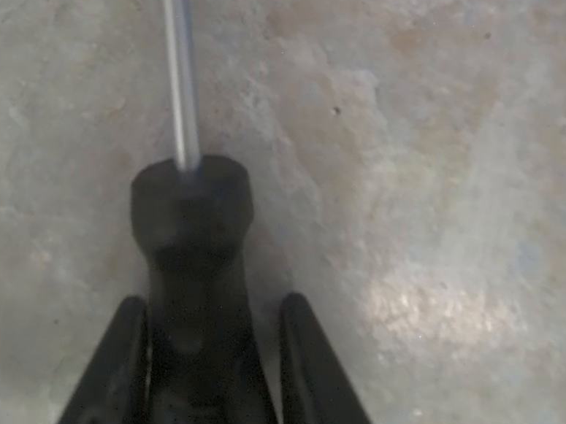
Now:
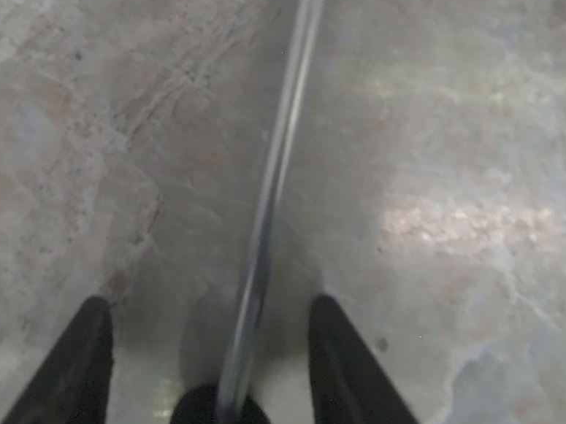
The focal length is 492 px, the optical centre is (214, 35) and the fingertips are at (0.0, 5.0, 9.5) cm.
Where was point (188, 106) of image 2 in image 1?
out of view
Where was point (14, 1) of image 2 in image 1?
out of view
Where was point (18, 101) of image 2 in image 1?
out of view
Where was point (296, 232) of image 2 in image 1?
[36, 212]
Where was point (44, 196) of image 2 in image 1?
out of view
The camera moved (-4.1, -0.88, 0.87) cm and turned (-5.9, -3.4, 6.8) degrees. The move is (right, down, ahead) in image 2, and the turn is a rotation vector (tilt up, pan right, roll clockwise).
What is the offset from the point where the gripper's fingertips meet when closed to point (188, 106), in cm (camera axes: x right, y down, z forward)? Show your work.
In image 1: out of view, so can't triangulate
Depth by eye ≈ 8.9 cm
Right of the camera = (x - centre x) × depth / focal length = (188 - 214) × 8.9 / 492 = -0.5 cm
Down from the camera = (y - centre y) × depth / focal length = (106 - 35) × 8.9 / 492 = 1.3 cm
Offset = (right, down, depth) - fingertips = (-0.5, 1.3, 8.9) - (0.0, 5.0, 9.5) = (-0.5, -3.7, -0.6) cm
Between the fingers? no
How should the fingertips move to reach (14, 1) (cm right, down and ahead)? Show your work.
In image 1: out of view, so can't triangulate
Depth by eye ≈ 8.7 cm
Right of the camera = (x - centre x) × depth / focal length = (14 - 214) × 8.7 / 492 = -3.5 cm
Down from the camera = (y - centre y) × depth / focal length = (1 - 35) × 8.7 / 492 = -0.6 cm
Offset = (right, down, depth) - fingertips = (-3.5, -0.6, 8.7) - (0.0, 5.0, 9.5) = (-3.5, -5.6, -0.8) cm
Between the fingers? no
